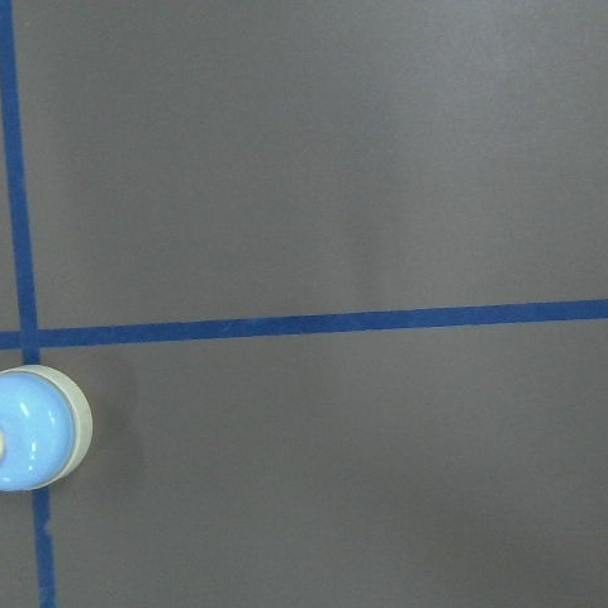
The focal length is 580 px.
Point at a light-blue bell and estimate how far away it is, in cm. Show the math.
Position in the image: (20, 430)
Endpoints: (6, 370), (35, 488)
Size in pixels = sqrt((35 - 6)^2 + (488 - 370)^2) = 122 px
Real size ≈ 6.1 cm
Distance from the camera = focal length * real size / size in pixels = 580 * 6.1 / 122 = 29.0 cm
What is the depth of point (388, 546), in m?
0.307
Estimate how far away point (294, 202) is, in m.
0.306
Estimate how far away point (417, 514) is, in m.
0.306
